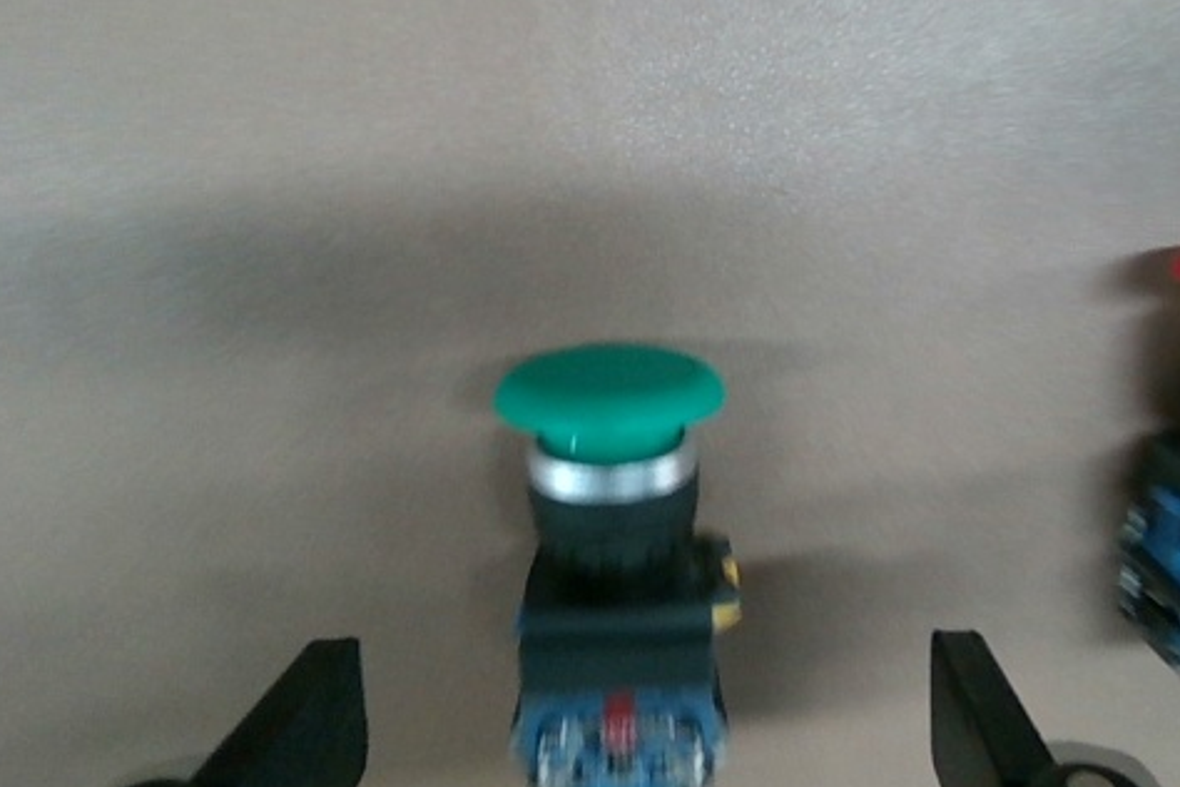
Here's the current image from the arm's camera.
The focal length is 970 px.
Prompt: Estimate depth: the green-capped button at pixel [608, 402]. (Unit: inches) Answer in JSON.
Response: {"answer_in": 6.1}

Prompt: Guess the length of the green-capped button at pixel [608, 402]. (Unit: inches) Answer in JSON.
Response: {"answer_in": 1.5}

